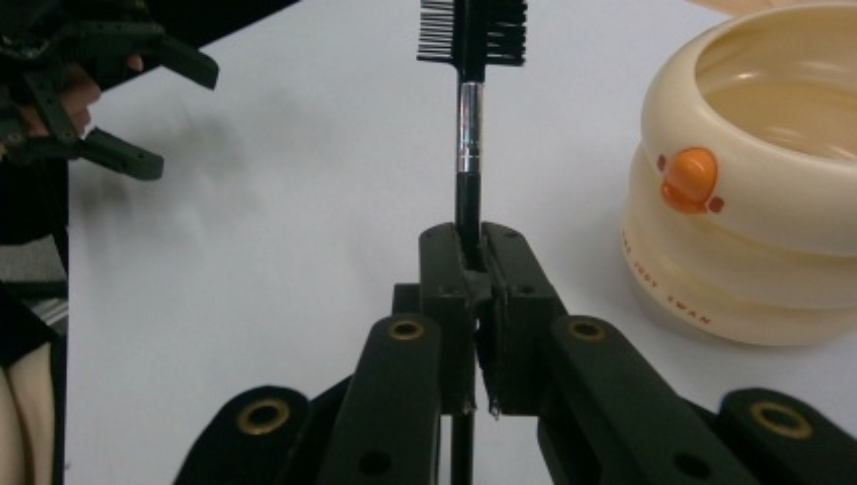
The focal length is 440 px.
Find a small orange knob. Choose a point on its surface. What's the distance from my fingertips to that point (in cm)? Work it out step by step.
Where the fingertips would meet: pixel (462, 275), depth ≈ 11.2 cm
Small orange knob: pixel (688, 182), depth ≈ 13.5 cm
Forward = object depth - fingertip depth = 13.5 - 11.2 = 2.3 cm
Right of the fingertips ≈ 7.2 cm
Down from the fingertips ≈ -2.7 cm
Total distance = √(forward² + right² + down²) = √(2.3² + 7.2² + (-2.7)²) = 8.0 cm
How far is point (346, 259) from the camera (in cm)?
26.2
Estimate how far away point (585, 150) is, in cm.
26.9
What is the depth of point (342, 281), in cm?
25.3
